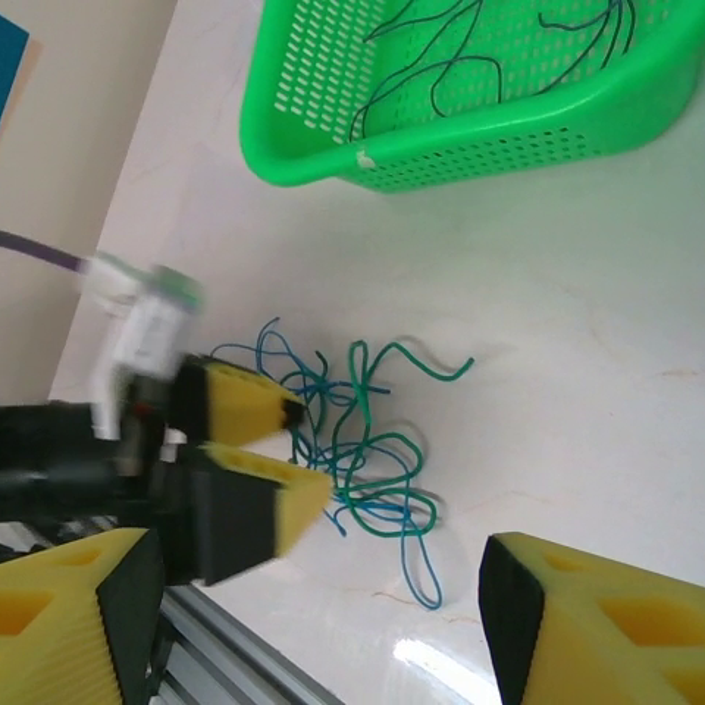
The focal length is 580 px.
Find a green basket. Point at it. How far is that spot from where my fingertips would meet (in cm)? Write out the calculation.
Where the fingertips would meet: pixel (321, 558), depth ≈ 9.4 cm
Green basket: pixel (317, 69), depth ≈ 38.7 cm
Forward = object depth - fingertip depth = 38.7 - 9.4 = 29.3 cm
Right of the fingertips ≈ 0.2 cm
Down from the fingertips ≈ -22.4 cm
Straight-line distance = √(forward² + right² + down²) = √(29.3² + 0.2² + (-22.4)²) = 36.9 cm
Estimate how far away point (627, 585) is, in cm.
7.2
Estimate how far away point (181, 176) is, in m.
0.599
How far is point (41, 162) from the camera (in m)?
0.691
